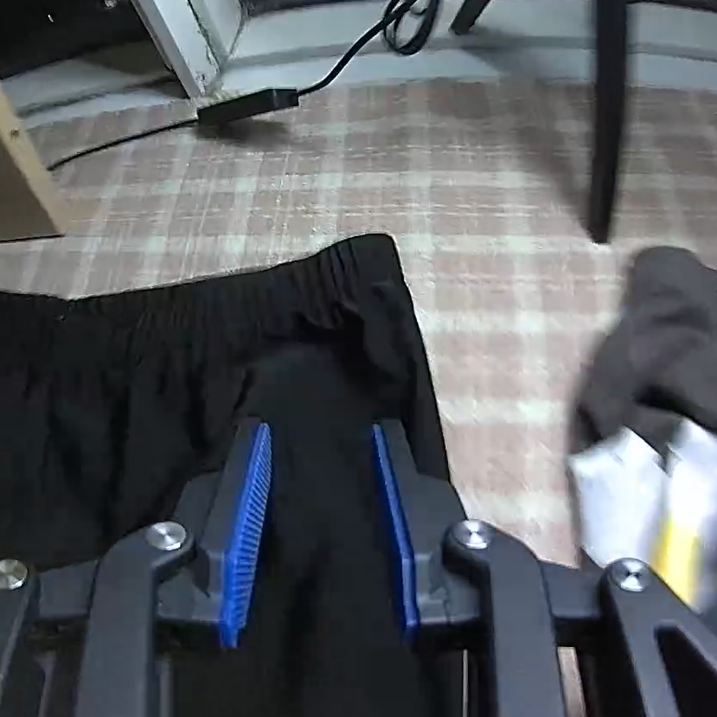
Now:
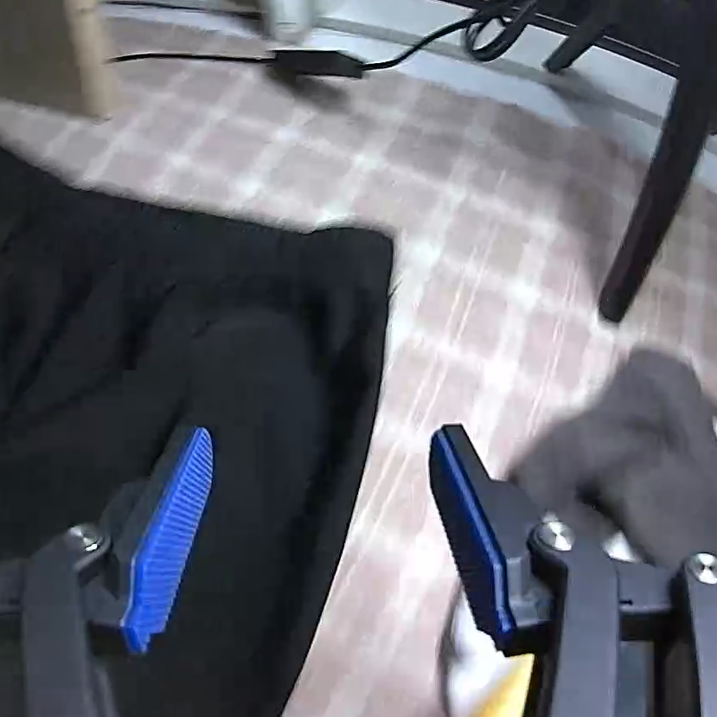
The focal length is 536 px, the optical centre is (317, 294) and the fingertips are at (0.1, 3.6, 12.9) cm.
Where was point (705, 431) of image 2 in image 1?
out of view
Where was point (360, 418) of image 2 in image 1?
[419, 410]
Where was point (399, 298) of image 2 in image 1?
[415, 292]
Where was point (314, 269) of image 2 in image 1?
[331, 288]
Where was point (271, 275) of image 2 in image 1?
[292, 311]
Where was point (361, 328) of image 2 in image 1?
[395, 325]
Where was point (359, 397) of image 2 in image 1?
[412, 391]
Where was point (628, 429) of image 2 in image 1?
[657, 329]
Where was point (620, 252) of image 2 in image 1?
[592, 175]
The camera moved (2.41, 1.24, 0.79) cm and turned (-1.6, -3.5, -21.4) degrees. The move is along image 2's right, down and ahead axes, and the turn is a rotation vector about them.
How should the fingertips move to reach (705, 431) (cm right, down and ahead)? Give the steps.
Match in image 1: out of view, so can't triangulate
Depth ≈ 20.5 cm
Right of the camera ≈ 18.9 cm
Down from the camera ≈ 6.7 cm
Offset = (right, down, depth) - fingertips = (18.9, 6.7, 20.5) - (0.1, 3.6, 12.9) = (18.8, 3.1, 7.6) cm
Between the fingers? no
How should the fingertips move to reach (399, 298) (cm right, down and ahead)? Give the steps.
Match in image 1: (415, 292)
Lens distortion: small
Corrected for the turn = (415, 292) rotated by (1.6, 3.5, 21.4) degrees = (445, 320)
Shift in x = 445 - 399 = 46 px
Pixels from centre = 445 - 317 = 128 px
Depth = (focal length · move right - pixels from centre · move ahead) / shift = (536 · 2.41 - 128 · 0.79) / 46 = (1291.76 - 101.12) / 46 = 1190.64 / 46 = 25.9 cm
Right of the camera = (x - centre x) · depth / focal length = (399 - 317) · 25.9 / 536 = 4.0 cm
Down from the camera = (y - centre y) · depth / focal length = (298 - 294) · 25.9 / 536 = 0.2 cm
Offset = (right, down, depth) - fingertips = (4.0, 0.2, 25.9) - (0.1, 3.6, 12.9) = (3.9, -3.4, 13.0) cm
Between the fingers? no
